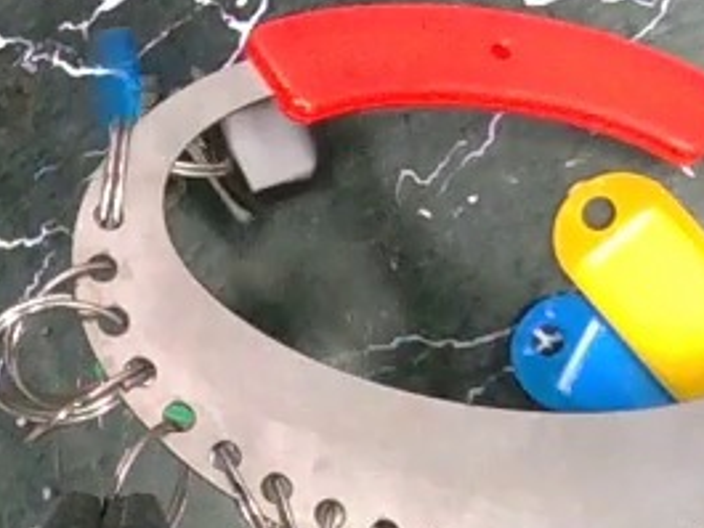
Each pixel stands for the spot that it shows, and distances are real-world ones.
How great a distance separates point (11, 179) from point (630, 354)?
131mm

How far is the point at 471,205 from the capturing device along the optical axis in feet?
0.742

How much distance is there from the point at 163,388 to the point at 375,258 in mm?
82

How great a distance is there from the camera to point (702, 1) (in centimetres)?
21.8

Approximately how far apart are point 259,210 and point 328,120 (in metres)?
0.022

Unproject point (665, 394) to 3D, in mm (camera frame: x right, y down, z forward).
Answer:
(53, 23, 210)

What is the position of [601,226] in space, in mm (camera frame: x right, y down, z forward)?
(42, -6, 211)

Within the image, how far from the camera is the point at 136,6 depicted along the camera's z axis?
9.40 inches

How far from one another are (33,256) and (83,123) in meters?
0.031

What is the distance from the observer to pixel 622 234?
8.17 inches

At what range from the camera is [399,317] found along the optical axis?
9.02 inches

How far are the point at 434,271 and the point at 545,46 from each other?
51 mm

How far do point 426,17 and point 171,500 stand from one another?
0.113 meters

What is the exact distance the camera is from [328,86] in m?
0.180

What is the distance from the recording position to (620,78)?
197 mm

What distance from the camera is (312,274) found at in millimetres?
232

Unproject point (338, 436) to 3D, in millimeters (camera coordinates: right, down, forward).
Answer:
(-2, 24, 159)

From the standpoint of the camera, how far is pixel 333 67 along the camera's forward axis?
182mm
